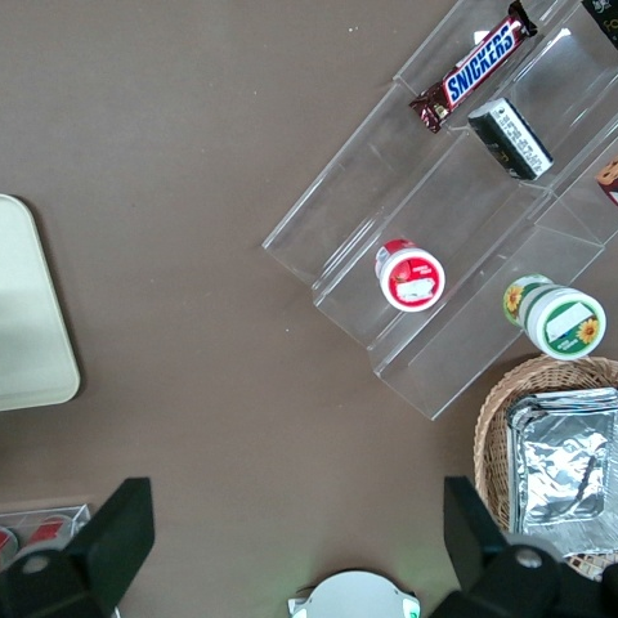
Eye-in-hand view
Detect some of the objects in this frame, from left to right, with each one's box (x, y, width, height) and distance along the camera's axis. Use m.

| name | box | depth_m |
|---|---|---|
| white red-lidded cup | [375, 238, 70, 75] | 0.392 |
| Snickers candy bar | [409, 0, 128, 133] | 0.465 |
| Snickers candy bar | [469, 98, 83, 82] | 0.403 |

